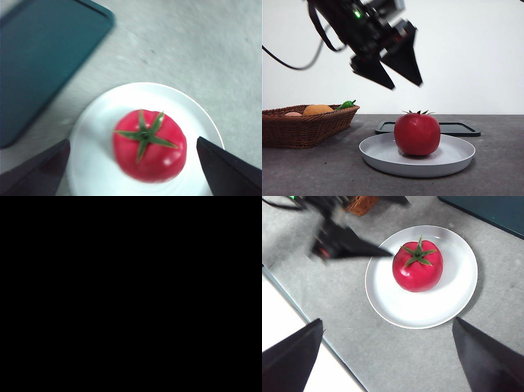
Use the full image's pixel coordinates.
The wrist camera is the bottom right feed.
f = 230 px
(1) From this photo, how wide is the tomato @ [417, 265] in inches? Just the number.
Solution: 3.0
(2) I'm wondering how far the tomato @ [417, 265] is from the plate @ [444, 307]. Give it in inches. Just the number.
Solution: 3.2
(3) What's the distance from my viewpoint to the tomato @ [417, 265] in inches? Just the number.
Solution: 12.8
